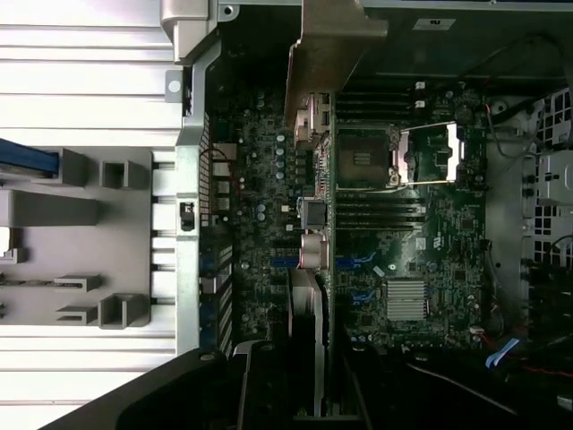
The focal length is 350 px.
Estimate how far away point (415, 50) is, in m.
0.334
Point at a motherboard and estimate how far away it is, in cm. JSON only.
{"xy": [403, 278], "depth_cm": 39.7}
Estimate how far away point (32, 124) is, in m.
0.411
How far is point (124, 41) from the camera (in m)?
0.409
